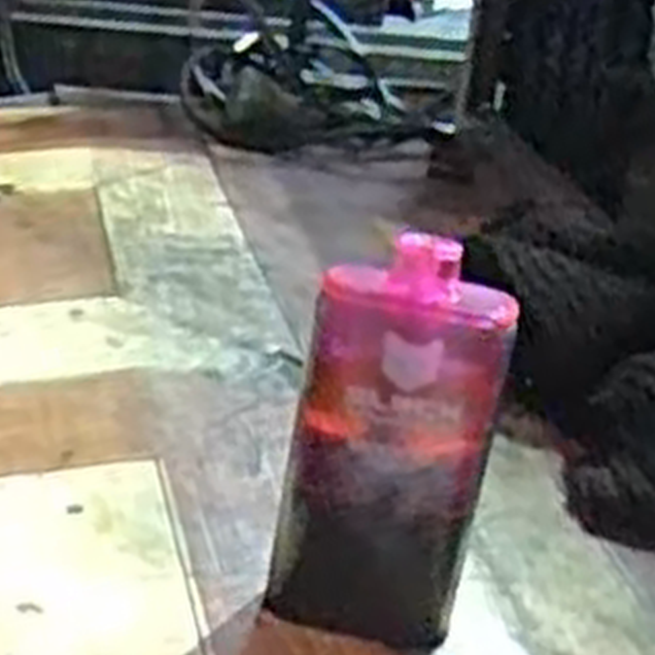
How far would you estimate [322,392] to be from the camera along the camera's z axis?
1.225ft

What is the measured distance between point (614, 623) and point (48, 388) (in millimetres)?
197

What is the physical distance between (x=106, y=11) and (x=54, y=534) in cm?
51.8

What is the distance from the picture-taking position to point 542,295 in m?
0.546

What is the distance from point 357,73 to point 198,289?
1.077 ft

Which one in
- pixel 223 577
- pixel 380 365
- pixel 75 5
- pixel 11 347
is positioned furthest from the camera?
pixel 75 5

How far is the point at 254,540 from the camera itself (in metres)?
0.420

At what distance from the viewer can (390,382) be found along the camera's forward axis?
0.361 m

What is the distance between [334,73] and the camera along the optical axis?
0.878 metres

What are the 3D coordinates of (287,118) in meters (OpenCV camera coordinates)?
(-0.021, -0.111, 0.800)

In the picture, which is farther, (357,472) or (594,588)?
(594,588)

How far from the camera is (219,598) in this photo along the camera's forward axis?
0.395 m

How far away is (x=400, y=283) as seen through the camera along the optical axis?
1.177 ft

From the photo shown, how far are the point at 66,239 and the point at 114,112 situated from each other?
20.6 centimetres

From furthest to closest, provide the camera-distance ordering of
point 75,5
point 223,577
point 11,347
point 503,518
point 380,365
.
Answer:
point 75,5 > point 11,347 > point 503,518 > point 223,577 > point 380,365

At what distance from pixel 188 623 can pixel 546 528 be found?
12.8cm

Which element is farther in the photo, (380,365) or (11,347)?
(11,347)

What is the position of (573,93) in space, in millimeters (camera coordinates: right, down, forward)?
(122, -116, 760)

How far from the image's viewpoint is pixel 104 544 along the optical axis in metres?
0.413

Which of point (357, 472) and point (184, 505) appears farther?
point (184, 505)

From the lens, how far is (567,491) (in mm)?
478

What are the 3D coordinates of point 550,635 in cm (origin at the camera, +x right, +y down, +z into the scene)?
(5.8, 8.0, 40.4)

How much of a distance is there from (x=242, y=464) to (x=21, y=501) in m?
0.069
